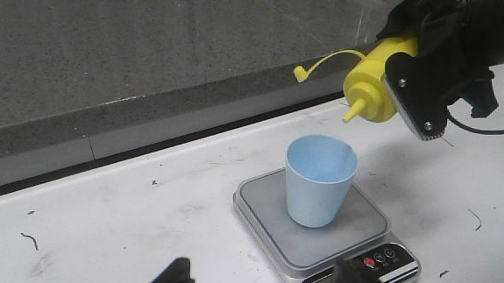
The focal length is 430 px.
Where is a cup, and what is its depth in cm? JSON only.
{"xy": [320, 168], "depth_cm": 48.1}
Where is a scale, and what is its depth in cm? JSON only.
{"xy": [302, 253], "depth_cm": 45.3}
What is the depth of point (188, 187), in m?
0.563
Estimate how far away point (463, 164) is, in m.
0.620
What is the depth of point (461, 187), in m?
0.584
